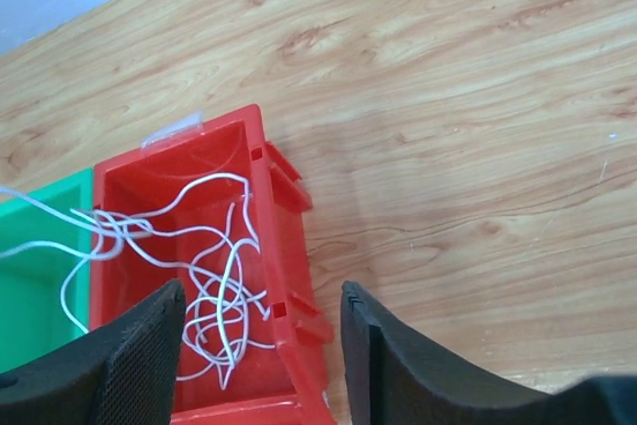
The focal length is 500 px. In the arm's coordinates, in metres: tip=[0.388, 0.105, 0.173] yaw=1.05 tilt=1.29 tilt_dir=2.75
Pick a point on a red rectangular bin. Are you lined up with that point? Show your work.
Red rectangular bin: pixel (269, 405)
Going straight down, the gripper lands at: (388, 364)
Gap right in the picture ~ -0.054 m
Gap up in the picture ~ -0.023 m
Picture right, in the arm's axes = (cos(yaw), sin(yaw)) = (cos(1.05), sin(1.05)) = (0.498, 0.867)
Picture up, in the arm's axes = (-sin(yaw), cos(yaw)) = (-0.867, 0.498)
Move = gap right * picture right + gap up * picture up = -0.054 * (0.498, 0.867) + (-0.023) * (-0.867, 0.498) = (-0.007, -0.058) m
New position = tip + move = (0.388, 0.105) + (-0.007, -0.058) = (0.381, 0.047) m
Distance to move = sqrt((-0.007)**2 + (-0.058)**2) = 0.058 m
Lined up (within 0.02 m)? 0.058 >= 0.02, so no
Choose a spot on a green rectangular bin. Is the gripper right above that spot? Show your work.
Green rectangular bin: pixel (12, 326)
Going straight down, the gripper lands at: (388, 364)
Gap right in the picture ~ -0.264 m
Gap up in the picture ~ 0.036 m
Picture right, in the arm's axes = (cos(yaw), sin(yaw)) = (cos(1.05), sin(1.05)) = (0.498, 0.867)
Picture up, in the arm's axes = (-sin(yaw), cos(yaw)) = (-0.867, 0.498)
Move = gap right * picture right + gap up * picture up = -0.264 * (0.498, 0.867) + 0.036 * (-0.867, 0.498) = (-0.163, -0.211) m
New position = tip + move = (0.388, 0.105) + (-0.163, -0.211) = (0.225, -0.106) m
Distance to move = sqrt((-0.163)**2 + (-0.211)**2) = 0.267 m
Lined up (within 0.02 m)? 0.267 >= 0.02, so no
